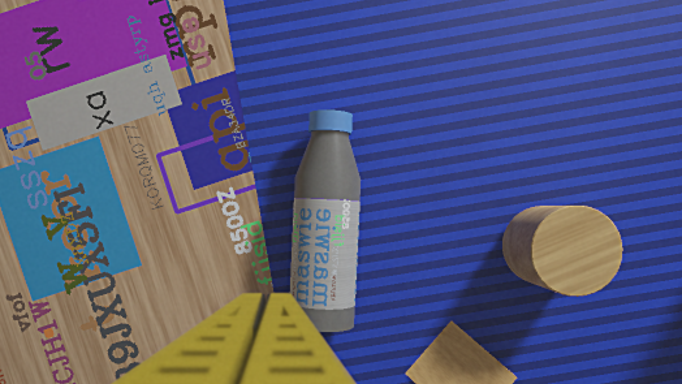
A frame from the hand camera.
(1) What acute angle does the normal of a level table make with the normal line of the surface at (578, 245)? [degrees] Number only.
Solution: 0
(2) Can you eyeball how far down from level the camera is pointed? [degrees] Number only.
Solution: 88
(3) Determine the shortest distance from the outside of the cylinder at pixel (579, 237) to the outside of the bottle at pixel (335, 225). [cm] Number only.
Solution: 11
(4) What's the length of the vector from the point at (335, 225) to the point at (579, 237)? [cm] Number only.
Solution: 15
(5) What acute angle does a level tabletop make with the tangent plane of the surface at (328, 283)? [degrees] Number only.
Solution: 10
